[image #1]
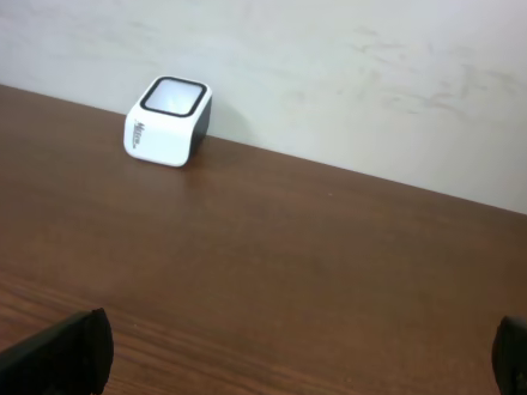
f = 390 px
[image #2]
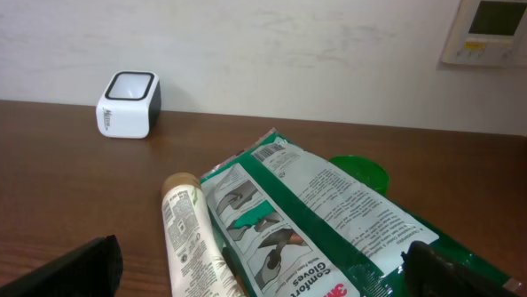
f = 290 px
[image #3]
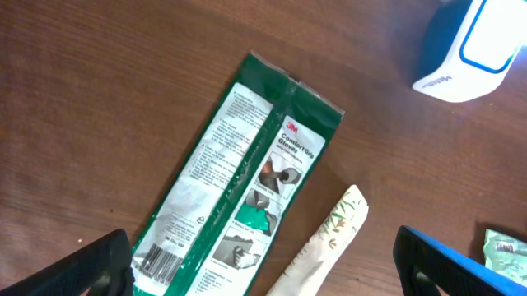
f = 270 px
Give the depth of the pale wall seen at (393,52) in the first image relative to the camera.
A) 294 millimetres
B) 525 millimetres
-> B)
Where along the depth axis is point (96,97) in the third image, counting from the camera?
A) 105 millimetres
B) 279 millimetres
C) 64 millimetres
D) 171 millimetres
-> B)
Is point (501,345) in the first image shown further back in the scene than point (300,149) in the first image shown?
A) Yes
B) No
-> B)
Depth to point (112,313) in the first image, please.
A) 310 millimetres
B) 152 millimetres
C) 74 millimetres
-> A)
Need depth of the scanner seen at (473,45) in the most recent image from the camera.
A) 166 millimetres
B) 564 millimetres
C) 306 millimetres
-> C)
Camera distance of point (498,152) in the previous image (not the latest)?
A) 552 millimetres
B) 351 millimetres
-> A)
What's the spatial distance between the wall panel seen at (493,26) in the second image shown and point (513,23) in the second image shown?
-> 30 millimetres.
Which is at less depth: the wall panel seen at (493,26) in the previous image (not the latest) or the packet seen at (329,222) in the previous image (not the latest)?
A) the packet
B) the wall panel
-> A)
